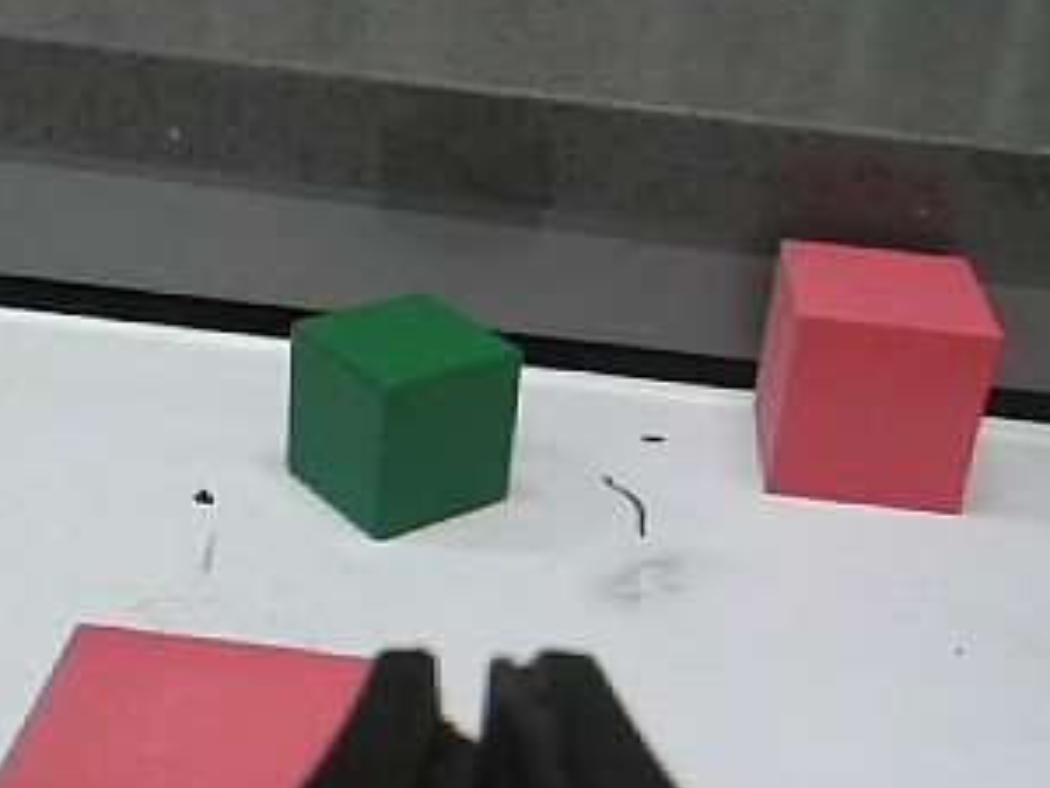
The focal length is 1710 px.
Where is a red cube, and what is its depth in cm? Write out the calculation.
Pixel: (876, 365)
Edge pixels: (863, 502), (890, 248)
Apparent size = sqrt((890 - 863)^2 + (502 - 248)^2) = 255 px
Actual size ≈ 8.0 cm
Depth = focal length * actual size / apparent size = 1710 * 8.0 / 255 = 53.6 cm
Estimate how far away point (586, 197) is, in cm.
56.0
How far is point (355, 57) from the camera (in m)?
0.562
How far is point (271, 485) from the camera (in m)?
0.497
